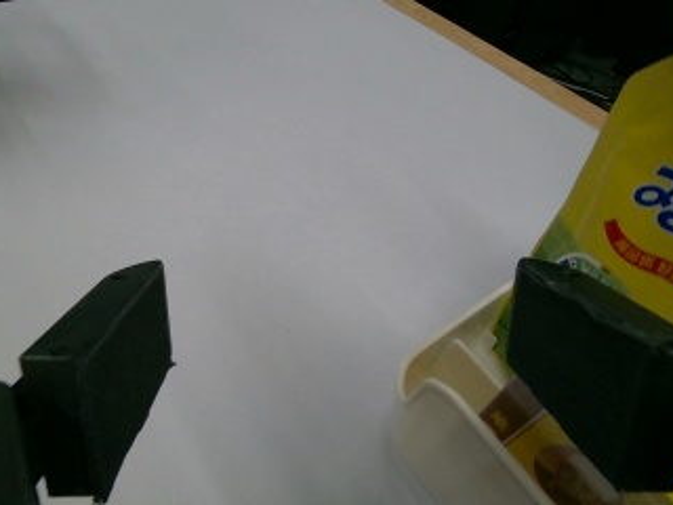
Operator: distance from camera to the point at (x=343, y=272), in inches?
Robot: About 11.6 inches
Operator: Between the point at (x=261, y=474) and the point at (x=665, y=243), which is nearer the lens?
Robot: The point at (x=665, y=243)
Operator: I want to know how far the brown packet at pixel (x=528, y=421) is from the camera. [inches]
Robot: About 5.7 inches
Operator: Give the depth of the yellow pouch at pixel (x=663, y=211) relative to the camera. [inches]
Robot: About 6.0 inches
